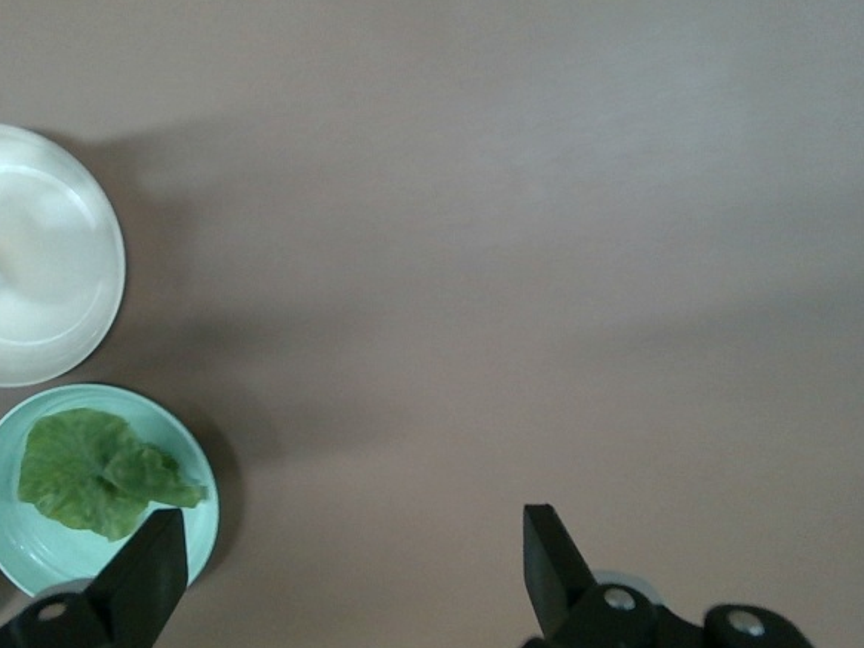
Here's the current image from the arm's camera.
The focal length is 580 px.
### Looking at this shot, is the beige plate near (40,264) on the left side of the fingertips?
yes

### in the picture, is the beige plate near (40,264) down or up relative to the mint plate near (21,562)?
up

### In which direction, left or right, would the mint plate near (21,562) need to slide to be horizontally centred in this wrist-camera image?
right

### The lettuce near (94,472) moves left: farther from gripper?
yes

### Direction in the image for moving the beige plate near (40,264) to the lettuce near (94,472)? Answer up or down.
down

